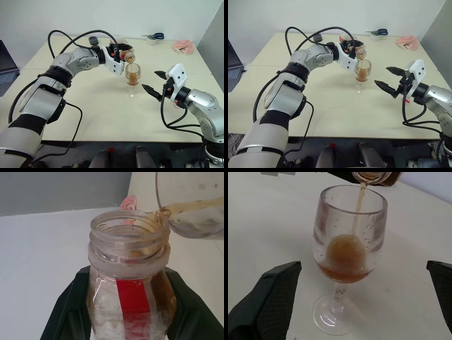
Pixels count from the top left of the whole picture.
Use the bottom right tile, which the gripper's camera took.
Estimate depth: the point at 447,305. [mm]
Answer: about 83 millimetres
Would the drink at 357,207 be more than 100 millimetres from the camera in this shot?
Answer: yes
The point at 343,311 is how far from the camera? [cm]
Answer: about 27.6 centimetres
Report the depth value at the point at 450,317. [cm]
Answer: about 8.2 centimetres
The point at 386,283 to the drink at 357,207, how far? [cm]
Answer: about 18.3 centimetres
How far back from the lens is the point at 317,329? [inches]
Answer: about 9.9 inches
